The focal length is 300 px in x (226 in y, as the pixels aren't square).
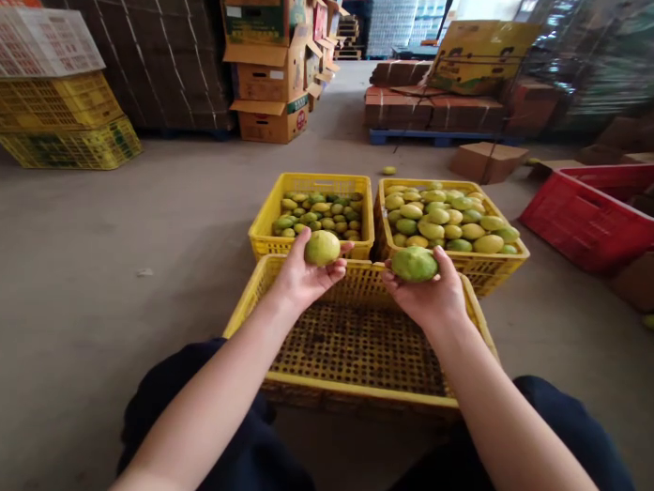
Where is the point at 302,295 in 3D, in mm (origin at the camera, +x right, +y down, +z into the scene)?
(-30, 77, 360)

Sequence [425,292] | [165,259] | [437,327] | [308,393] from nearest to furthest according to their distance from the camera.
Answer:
[437,327] < [425,292] < [308,393] < [165,259]

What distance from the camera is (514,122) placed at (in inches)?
76.69

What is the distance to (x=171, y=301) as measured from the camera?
921mm

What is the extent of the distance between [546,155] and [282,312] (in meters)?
2.497

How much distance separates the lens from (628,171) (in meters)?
1.297

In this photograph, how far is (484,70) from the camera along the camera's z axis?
1851mm

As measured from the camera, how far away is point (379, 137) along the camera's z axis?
1.866 meters

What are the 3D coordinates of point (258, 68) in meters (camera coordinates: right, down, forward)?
(-0.398, -1.367, 1.580)

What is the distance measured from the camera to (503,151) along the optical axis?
157.1 cm

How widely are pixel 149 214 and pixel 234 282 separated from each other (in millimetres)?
665

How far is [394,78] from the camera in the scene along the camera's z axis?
7.141 feet

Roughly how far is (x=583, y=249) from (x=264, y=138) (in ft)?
6.355

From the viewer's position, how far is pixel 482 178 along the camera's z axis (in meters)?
1.629

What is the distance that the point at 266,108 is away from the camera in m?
1.750

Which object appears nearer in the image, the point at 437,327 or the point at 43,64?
the point at 437,327

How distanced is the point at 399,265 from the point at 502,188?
1589 mm

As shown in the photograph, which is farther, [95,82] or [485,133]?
[485,133]

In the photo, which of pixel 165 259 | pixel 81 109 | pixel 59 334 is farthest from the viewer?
pixel 81 109

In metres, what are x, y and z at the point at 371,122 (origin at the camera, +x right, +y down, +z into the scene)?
(0.279, -1.053, 1.840)

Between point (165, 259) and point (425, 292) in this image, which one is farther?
point (165, 259)

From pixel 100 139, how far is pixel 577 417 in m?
2.150

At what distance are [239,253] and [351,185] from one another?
1.818ft
